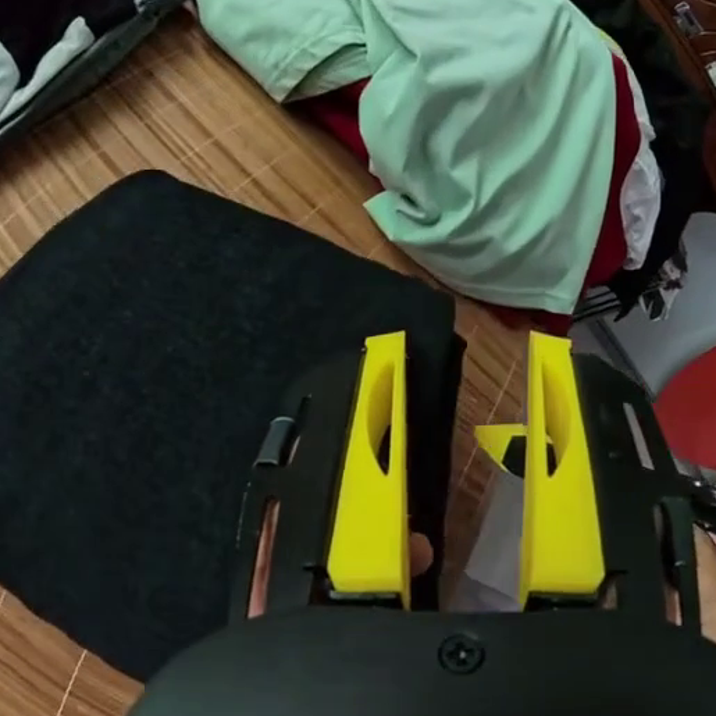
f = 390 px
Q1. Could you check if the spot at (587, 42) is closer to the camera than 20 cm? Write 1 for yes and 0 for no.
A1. 0

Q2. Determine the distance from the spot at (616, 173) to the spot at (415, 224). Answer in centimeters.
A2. 30.9

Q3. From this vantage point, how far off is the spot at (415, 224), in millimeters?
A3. 379

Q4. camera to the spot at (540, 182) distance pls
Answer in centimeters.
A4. 36.4

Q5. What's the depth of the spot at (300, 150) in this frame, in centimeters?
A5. 40.7

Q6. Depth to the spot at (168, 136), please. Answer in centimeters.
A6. 34.2

